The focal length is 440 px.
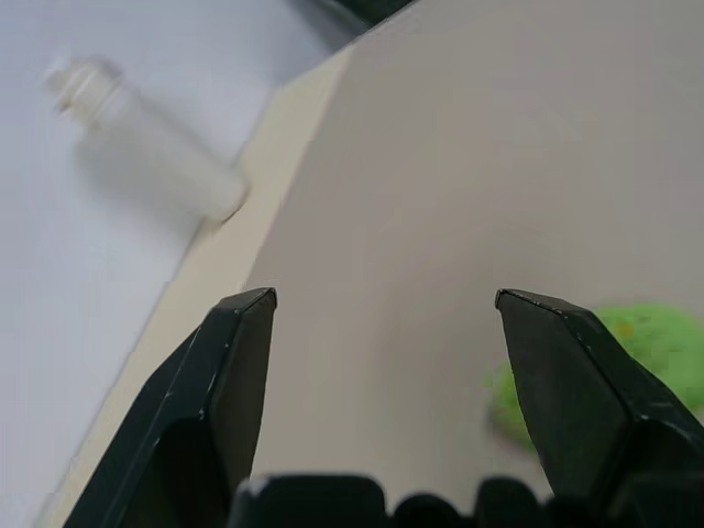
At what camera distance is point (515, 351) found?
0.314 feet

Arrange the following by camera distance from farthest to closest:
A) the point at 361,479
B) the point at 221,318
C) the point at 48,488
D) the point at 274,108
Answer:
the point at 274,108 → the point at 48,488 → the point at 221,318 → the point at 361,479

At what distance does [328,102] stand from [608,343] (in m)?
0.571

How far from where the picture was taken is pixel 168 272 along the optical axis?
25.83 inches

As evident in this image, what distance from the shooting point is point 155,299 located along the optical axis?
63.8cm

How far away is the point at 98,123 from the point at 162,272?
0.233m

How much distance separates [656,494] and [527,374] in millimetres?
36

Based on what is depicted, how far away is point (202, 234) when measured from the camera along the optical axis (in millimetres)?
673

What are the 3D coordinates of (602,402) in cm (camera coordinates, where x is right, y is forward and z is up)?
(3.7, 6.4, -2.0)

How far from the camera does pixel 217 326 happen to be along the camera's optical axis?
0.073 m

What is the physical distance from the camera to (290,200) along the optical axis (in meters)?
0.503

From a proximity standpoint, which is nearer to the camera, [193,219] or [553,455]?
[553,455]

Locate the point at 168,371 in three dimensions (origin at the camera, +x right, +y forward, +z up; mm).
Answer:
(-27, 65, -16)

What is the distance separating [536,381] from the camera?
8.4 centimetres

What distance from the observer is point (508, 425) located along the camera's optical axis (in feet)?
0.607

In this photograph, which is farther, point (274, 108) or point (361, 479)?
point (274, 108)

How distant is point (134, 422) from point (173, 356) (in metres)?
0.011
